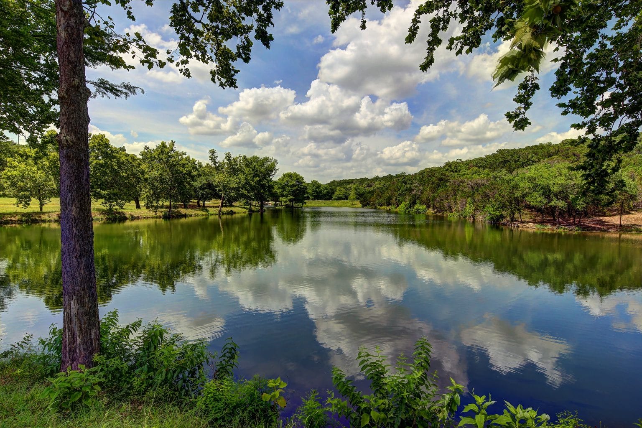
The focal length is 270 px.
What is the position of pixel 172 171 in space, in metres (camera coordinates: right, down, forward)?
(-26.87, -7.75, 49.22)

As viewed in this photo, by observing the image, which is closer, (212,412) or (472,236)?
(212,412)

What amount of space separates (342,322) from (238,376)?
4377 millimetres

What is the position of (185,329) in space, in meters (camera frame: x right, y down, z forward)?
(-4.60, 3.94, 9.23)

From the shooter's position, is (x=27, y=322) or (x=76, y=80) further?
(x=27, y=322)

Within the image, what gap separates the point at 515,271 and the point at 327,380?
17.2 m

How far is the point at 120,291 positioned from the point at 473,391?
14.6 m

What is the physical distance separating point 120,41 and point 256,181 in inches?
2484

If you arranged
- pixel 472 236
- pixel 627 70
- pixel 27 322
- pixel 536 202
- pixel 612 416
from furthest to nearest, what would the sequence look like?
pixel 536 202 → pixel 472 236 → pixel 27 322 → pixel 612 416 → pixel 627 70

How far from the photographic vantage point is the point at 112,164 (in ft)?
143

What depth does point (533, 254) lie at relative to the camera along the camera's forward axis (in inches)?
927

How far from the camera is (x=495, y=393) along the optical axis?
6.68 m

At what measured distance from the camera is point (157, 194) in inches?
1921

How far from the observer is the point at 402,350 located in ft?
27.3

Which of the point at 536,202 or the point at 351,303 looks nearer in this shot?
the point at 351,303

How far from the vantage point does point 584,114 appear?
5.39 meters

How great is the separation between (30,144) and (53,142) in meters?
2.65

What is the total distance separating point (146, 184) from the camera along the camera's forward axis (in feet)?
159

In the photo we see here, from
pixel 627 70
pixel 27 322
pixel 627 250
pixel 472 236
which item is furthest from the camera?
pixel 472 236

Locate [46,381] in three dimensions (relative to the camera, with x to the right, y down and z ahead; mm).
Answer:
(-5045, 3078, 5004)

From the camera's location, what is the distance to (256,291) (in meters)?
13.4

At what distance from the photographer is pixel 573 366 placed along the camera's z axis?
25.9ft

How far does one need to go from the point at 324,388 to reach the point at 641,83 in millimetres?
8477
